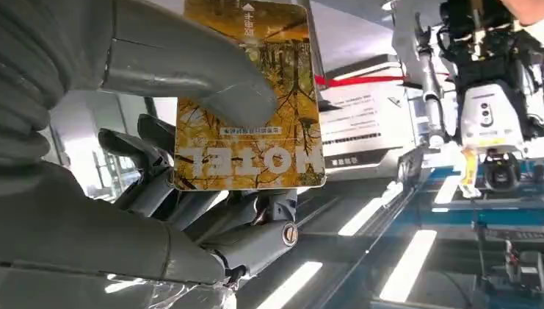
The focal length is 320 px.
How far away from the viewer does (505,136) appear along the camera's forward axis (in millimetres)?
1697

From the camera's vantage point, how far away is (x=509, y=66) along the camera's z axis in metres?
1.680

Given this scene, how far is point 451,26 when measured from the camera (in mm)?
1838

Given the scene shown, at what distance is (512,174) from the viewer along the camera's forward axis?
73.35 inches

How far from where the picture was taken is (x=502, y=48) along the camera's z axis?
5.466 ft

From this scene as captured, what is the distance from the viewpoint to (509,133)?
168.6cm

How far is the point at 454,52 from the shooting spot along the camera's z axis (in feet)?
5.912

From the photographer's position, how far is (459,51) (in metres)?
1.789

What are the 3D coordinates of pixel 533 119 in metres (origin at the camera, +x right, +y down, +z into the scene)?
(1.388, -0.185, 1.693)

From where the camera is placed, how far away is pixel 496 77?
169.5cm
